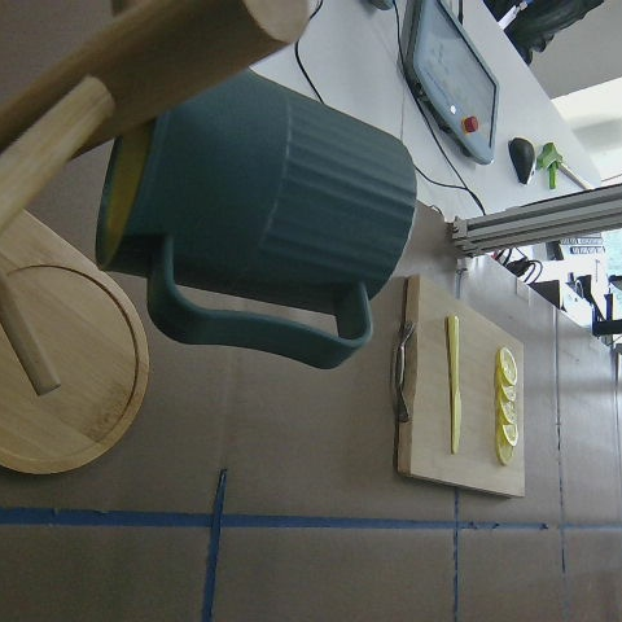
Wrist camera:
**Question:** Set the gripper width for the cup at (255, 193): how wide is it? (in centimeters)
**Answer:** approx. 10.7 centimeters

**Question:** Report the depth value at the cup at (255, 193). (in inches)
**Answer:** approx. 7.5 inches

